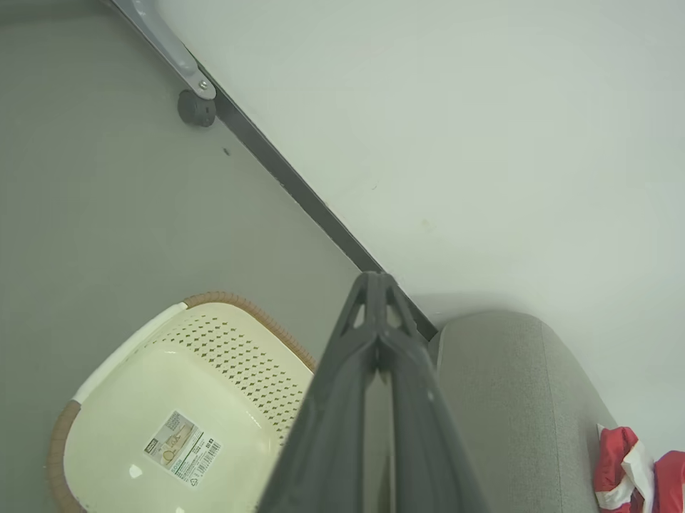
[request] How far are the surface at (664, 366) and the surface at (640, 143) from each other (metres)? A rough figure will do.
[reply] 0.57 metres
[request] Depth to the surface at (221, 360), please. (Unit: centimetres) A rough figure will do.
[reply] 50 centimetres
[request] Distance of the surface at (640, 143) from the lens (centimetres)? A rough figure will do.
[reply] 49 centimetres
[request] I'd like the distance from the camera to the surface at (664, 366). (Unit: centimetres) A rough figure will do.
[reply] 72 centimetres
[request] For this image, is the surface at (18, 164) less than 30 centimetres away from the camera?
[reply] No
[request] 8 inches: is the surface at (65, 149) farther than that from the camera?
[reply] Yes
